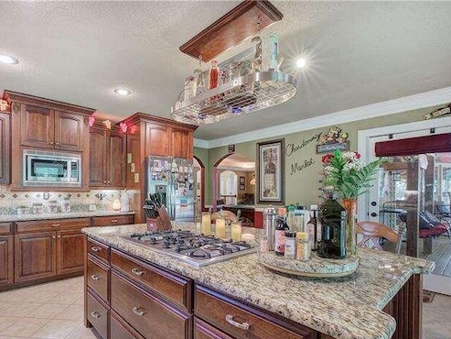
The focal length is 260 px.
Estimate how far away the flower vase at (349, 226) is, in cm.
129.9
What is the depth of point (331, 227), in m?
1.180
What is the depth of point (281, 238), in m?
1.192
